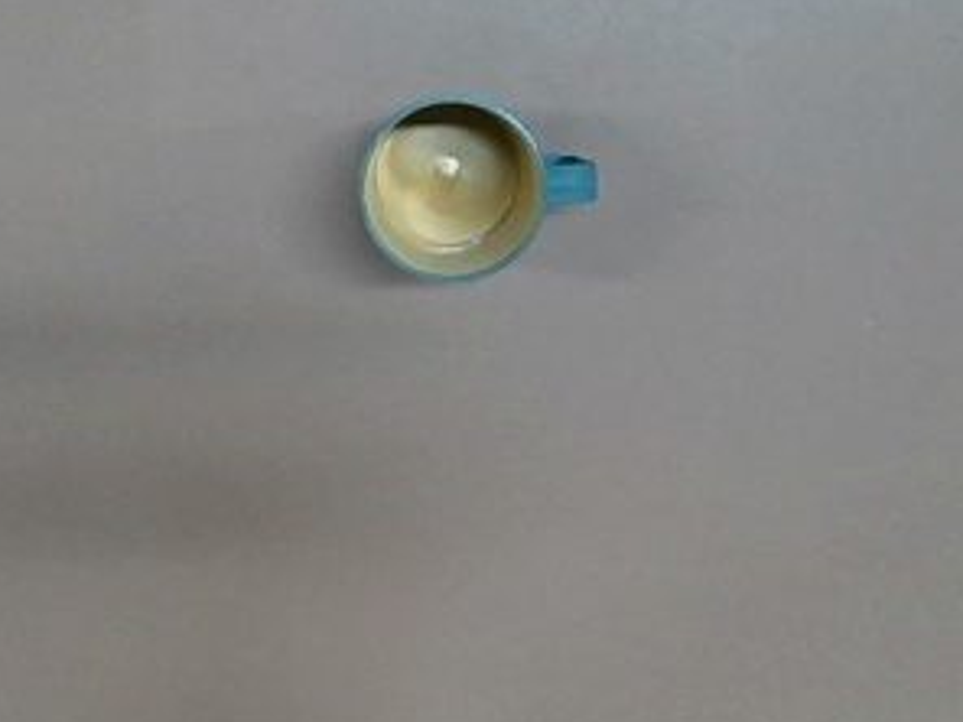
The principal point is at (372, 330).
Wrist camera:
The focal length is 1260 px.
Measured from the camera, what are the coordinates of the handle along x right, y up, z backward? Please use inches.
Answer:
(3.8, 2.9, -24.2)
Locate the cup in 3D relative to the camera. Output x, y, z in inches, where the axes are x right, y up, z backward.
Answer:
(1.8, 2.8, -24.9)
